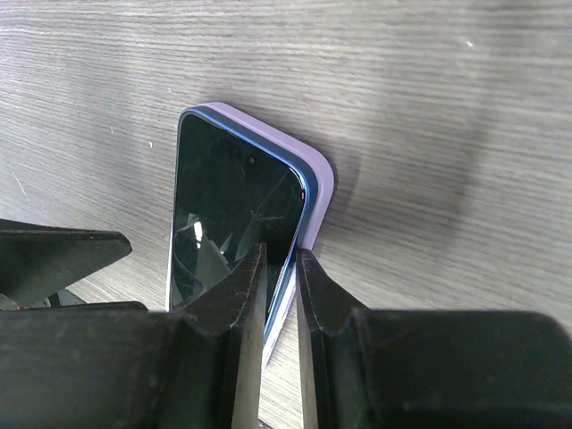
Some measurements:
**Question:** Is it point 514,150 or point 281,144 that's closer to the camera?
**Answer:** point 514,150

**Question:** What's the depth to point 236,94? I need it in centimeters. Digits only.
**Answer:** 15.2

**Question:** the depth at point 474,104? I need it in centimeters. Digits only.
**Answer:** 10.6

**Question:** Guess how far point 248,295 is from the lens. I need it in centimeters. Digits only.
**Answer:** 9.1

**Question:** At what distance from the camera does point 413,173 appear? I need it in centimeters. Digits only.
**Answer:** 12.4

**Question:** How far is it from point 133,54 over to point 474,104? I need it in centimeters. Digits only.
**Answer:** 16.0

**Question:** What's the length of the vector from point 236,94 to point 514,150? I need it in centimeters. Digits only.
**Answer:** 10.7

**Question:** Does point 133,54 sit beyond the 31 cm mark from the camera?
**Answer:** No

